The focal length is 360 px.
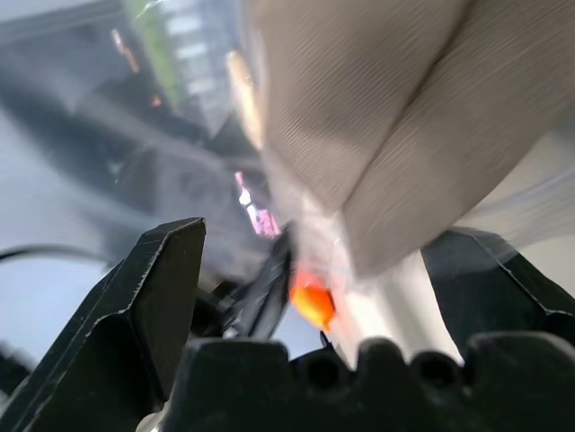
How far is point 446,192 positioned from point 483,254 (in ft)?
0.054

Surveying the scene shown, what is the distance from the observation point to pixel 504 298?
0.069 metres

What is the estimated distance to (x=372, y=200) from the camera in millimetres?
93

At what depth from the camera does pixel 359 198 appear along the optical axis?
0.316 ft

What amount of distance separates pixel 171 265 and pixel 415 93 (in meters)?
0.064

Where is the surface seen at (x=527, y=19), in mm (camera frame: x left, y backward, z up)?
(-45, -64, 36)

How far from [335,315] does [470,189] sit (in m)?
0.466

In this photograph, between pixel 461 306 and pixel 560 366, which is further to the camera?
pixel 461 306

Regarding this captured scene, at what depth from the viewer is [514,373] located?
48 mm

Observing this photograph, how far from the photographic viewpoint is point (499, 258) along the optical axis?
0.236 feet

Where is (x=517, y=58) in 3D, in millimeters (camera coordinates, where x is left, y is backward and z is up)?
(-45, -67, 30)

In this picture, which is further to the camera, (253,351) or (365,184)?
(365,184)

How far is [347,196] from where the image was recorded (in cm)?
9.8

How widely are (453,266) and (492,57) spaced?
4.6 centimetres

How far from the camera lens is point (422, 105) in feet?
0.252

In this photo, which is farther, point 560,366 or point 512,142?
point 512,142

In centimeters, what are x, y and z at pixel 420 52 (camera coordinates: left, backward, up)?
(-2.7, -7.0, 3.2)

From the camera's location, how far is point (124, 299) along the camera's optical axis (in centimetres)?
6.0

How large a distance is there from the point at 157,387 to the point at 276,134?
0.067m

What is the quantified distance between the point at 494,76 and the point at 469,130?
0.011 m

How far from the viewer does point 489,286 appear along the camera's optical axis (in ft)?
0.239
